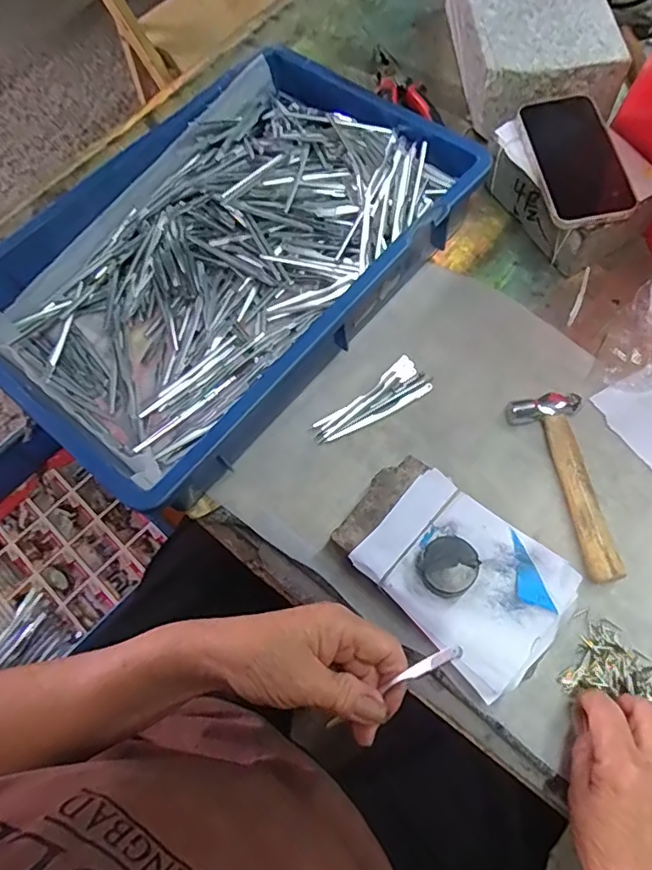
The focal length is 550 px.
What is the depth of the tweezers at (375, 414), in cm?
48.1
